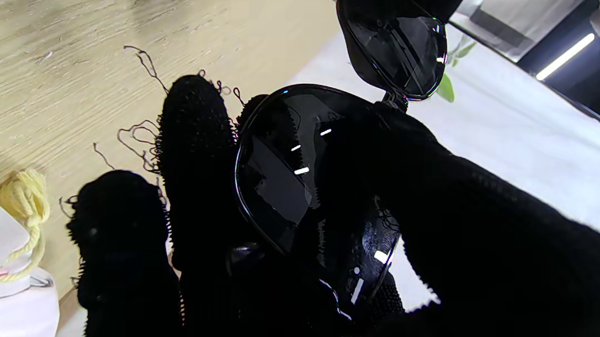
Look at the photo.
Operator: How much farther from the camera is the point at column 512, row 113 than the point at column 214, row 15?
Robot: 0.589 meters
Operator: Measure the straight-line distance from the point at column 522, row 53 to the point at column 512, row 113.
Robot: 2.456 meters
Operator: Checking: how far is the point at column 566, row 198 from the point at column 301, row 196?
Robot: 0.897 meters
